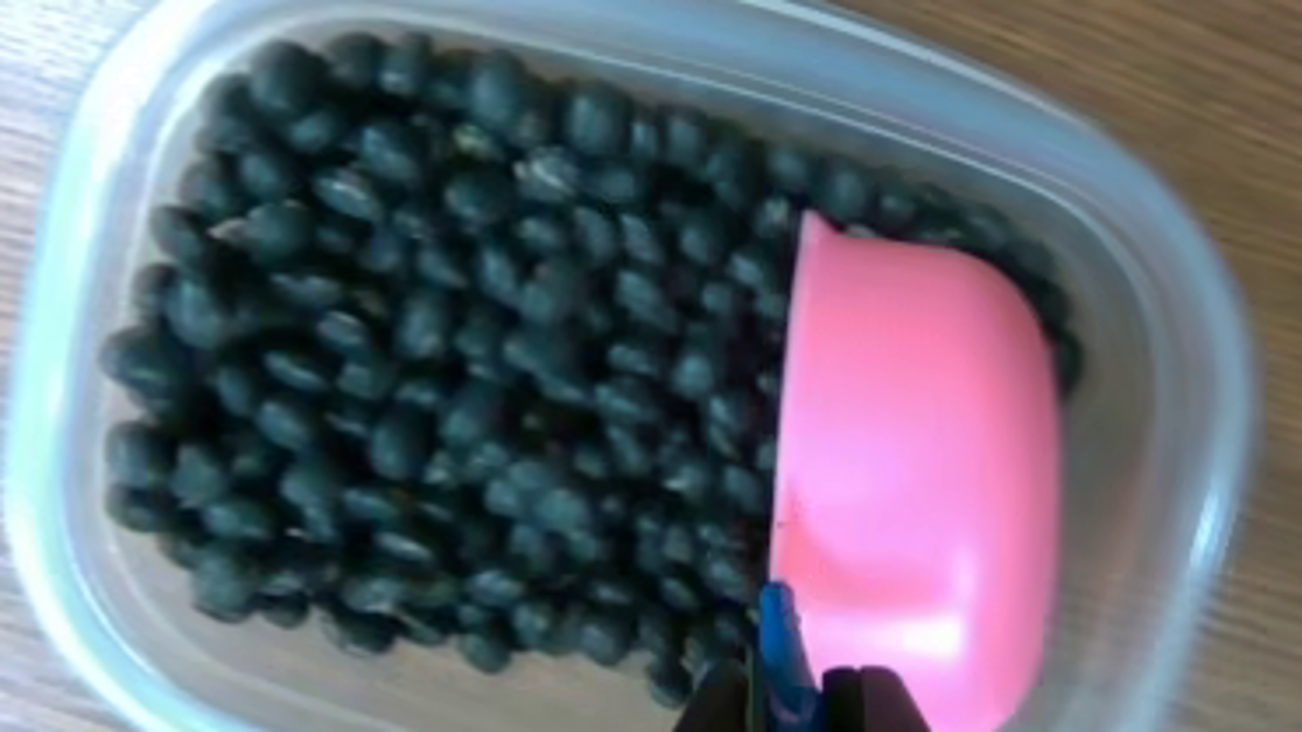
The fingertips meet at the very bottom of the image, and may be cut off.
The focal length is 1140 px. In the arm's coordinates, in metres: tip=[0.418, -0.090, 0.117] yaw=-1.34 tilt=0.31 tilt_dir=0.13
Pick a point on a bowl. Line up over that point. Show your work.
Bowl: pixel (845, 85)
Where the gripper would land: (790, 409)
Error right in the image ≈ 0.006 m
Error up in the image ≈ 0.057 m
Image right, in the arm's axes = (cos(yaw), sin(yaw)) = (cos(-1.34), sin(-1.34)) = (0.229, -0.973)
Image up, in the arm's axes = (-sin(yaw), cos(yaw)) = (0.973, 0.229)
Move = error right × image right + error up × image up = 0.006 × (0.229, -0.973) + 0.057 × (0.973, 0.229) = (0.057, 0.007) m
New position = tip + move = (0.418, -0.090) + (0.057, 0.007) = (0.475, -0.083) m
Length of the move = √(0.057² + 0.007²) = 0.057 m
Lined up to begin with (within 0.02 m)? 0.057 ≥ 0.02, so no
